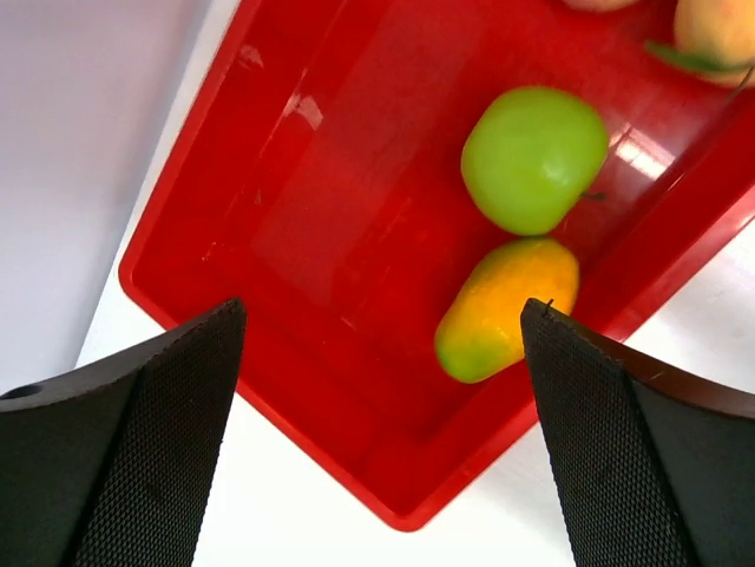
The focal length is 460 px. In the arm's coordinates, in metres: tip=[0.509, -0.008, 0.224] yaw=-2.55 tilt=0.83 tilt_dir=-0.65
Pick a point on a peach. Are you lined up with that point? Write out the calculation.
Peach: at (719, 28)
Where the gripper would land if lowered vertically: (464, 285)
Gap right in the picture ≈ 0.122 m
Gap up in the picture ≈ 0.125 m
Picture right, in the arm's axes = (cos(yaw), sin(yaw)) = (cos(-2.55), sin(-2.55)) = (-0.830, -0.558)
Picture up, in the arm's axes = (-sin(yaw), cos(yaw)) = (0.558, -0.830)
Move = gap right * picture right + gap up * picture up = 0.122 * (-0.830, -0.558) + 0.125 * (0.558, -0.830) = (-0.032, -0.172) m
Target = tip + move = (0.509, -0.008) + (-0.032, -0.172) = (0.477, -0.180) m
Distance to move = sqrt((-0.032)^2 + (-0.172)^2) = 0.175 m
Lined up (within 0.02 m)? 0.175 >= 0.02, so no
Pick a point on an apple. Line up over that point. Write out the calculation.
Apple: at (533, 157)
Where the gripper would land if lowered vertically: (464, 285)
Gap right in the picture ≈ 0.041 m
Gap up in the picture ≈ 0.071 m
Picture right, in the arm's axes = (cos(yaw), sin(yaw)) = (cos(-2.55), sin(-2.55)) = (-0.830, -0.558)
Picture up, in the arm's axes = (-sin(yaw), cos(yaw)) = (0.558, -0.830)
Move = gap right * picture right + gap up * picture up = 0.041 * (-0.830, -0.558) + 0.071 * (0.558, -0.830) = (0.006, -0.082) m
Target = tip + move = (0.509, -0.008) + (0.006, -0.082) = (0.515, -0.090) m
Distance to move = sqrt(0.006^2 + (-0.082)^2) = 0.082 m
Already lined up (within 0.02 m)? 0.082 >= 0.02, so no
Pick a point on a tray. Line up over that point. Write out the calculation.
Tray: at (320, 201)
Where the gripper would land if lowered vertically: (464, 285)
Gap right in the picture ≈ -0.118 m
Gap up in the picture ≈ 0.058 m
Picture right, in the arm's axes = (cos(yaw), sin(yaw)) = (cos(-2.55), sin(-2.55)) = (-0.830, -0.558)
Picture up, in the arm's axes = (-sin(yaw), cos(yaw)) = (0.558, -0.830)
Move = gap right * picture right + gap up * picture up = -0.118 * (-0.830, -0.558) + 0.058 * (0.558, -0.830) = (0.130, 0.018) m
Target = tip + move = (0.509, -0.008) + (0.130, 0.018) = (0.639, 0.010) m
Distance to move = sqrt(0.130^2 + 0.018^2) = 0.131 m
Already lined up (within 0.02 m)? 0.131 >= 0.02, so no
